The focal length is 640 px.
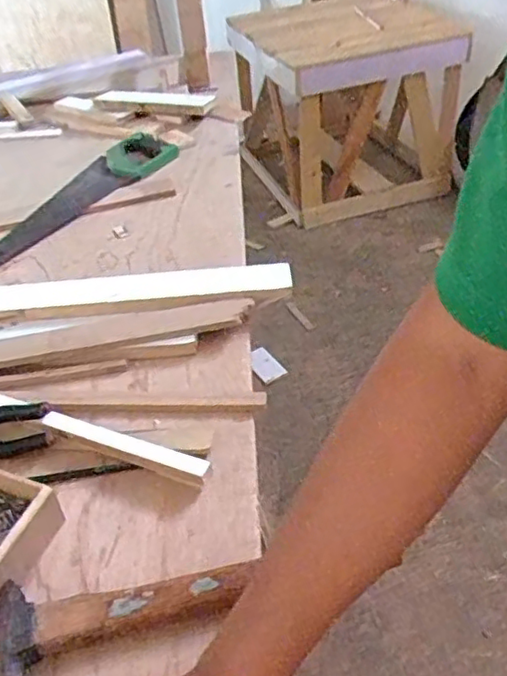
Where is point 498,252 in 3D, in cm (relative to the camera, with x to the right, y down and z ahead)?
(12.3, -4.3, 32.4)

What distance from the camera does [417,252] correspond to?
2.150 metres

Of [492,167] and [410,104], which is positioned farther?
[410,104]

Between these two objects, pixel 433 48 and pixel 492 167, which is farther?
pixel 433 48

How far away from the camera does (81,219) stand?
0.965 metres

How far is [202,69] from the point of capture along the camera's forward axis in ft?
4.781

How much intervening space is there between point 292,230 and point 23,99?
1.157 m

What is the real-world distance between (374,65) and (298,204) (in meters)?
0.530

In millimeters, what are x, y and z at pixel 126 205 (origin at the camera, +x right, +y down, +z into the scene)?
(-199, -207, 999)

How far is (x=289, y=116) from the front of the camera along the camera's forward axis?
2.632 metres

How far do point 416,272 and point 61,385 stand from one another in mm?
1581

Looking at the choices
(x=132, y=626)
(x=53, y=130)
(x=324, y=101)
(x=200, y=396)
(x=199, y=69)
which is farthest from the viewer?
(x=324, y=101)

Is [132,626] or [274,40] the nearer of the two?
[132,626]

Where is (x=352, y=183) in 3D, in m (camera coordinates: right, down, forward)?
(0.369, -0.575, 2.392)

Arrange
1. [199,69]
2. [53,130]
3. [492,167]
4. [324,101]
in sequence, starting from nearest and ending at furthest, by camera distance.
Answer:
[492,167], [53,130], [199,69], [324,101]

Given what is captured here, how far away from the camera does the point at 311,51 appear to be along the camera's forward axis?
2178mm

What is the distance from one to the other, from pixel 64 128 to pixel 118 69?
24.7 centimetres

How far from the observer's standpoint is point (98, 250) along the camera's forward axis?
0.909m

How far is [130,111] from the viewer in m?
1.232

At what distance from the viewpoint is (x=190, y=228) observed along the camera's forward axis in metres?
0.931

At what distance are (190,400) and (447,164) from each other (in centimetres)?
212.6

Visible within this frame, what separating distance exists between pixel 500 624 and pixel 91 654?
995 millimetres

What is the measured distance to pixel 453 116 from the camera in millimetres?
2376
